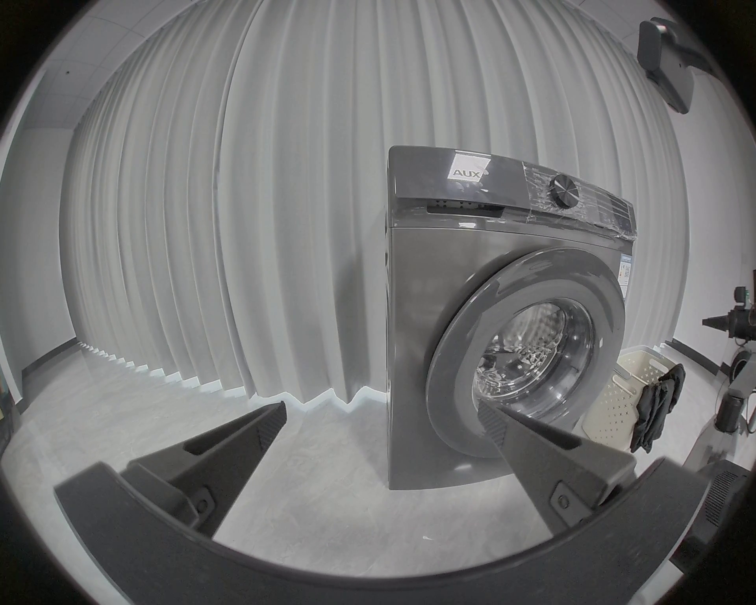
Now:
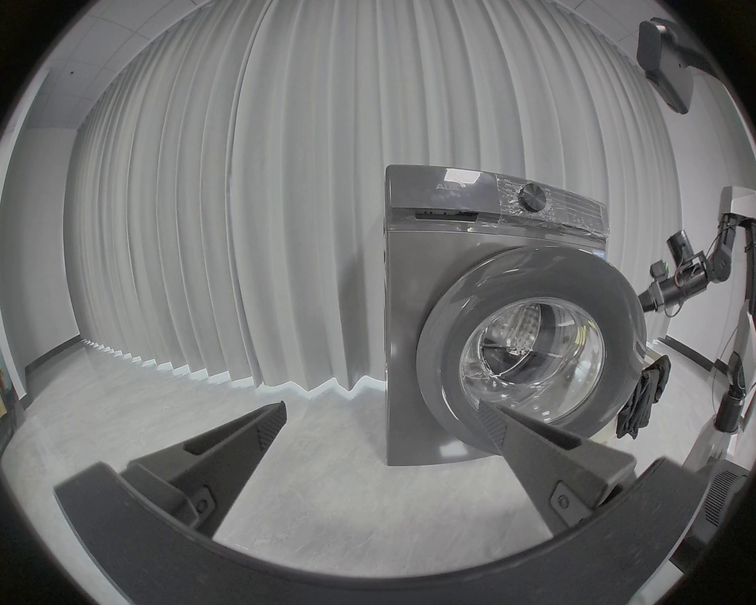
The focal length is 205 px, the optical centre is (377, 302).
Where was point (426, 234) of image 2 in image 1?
[440, 232]
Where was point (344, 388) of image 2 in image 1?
[342, 401]
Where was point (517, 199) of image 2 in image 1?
[548, 192]
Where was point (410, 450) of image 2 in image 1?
[414, 475]
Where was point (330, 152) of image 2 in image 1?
[325, 143]
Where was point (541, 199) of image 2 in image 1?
[575, 194]
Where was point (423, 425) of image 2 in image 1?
[430, 451]
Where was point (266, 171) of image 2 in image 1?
[257, 165]
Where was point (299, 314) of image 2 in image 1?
[292, 322]
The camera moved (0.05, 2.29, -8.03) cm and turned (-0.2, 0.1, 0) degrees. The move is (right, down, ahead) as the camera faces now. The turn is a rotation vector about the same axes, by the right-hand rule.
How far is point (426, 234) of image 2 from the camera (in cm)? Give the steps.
Match in image 1: (440, 232)
Lens distortion: small
Corrected for the turn = (440, 232) rotated by (0.2, -0.1, 0) degrees = (440, 231)
Shift in x = 440 − 426 = 14 px
Pixels from centre = 440 − 377 = 63 px
Depth = (focal length × move right − pixels from centre × move ahead) ÷ shift = (205 × 0.05 − 63 × (-8.03)) ÷ 14 = (10.25 − (-505.89)) ÷ 14 = 516.14 ÷ 14 = 36.9 cm
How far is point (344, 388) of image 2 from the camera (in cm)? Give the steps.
Match in image 1: (342, 401)
Lens distortion: too large to triangulate
Depth by eye ≈ 97.4 cm
